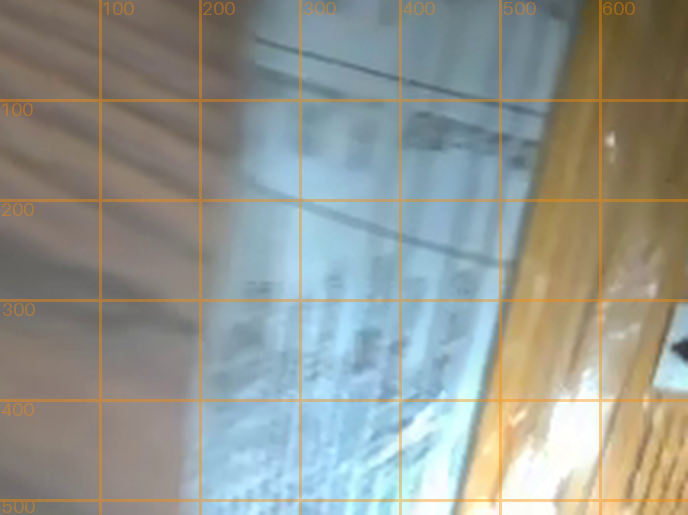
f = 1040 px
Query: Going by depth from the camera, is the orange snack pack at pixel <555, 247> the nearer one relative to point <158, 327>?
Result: yes
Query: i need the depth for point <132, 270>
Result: about 16.5 centimeters
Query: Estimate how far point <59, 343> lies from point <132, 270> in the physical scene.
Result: about 1.9 centimeters
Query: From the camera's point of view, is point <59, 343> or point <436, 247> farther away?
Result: point <59, 343>
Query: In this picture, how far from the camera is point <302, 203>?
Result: about 12.1 centimeters
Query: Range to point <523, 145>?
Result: about 11.1 centimeters
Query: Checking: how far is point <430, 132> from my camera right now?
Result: about 11.4 centimeters
